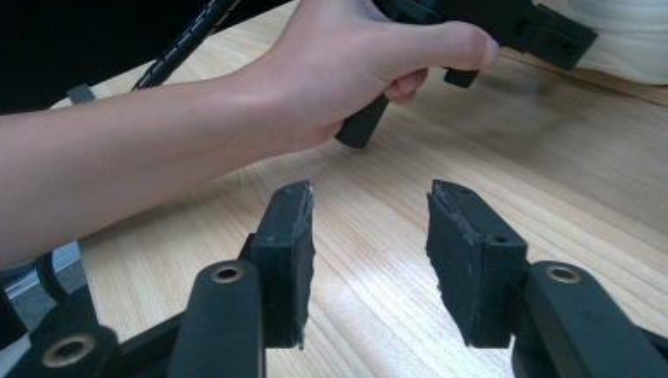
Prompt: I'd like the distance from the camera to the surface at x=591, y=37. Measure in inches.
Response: It's 8.0 inches away.

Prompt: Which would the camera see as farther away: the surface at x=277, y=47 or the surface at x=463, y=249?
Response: The surface at x=277, y=47, I'd say.

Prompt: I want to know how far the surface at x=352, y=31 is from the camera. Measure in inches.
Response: Maybe 7.0 inches.

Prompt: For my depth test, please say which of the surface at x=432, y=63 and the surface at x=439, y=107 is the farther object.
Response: The surface at x=439, y=107 is further away.

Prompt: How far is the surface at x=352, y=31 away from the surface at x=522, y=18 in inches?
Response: I'd say 3.0 inches.

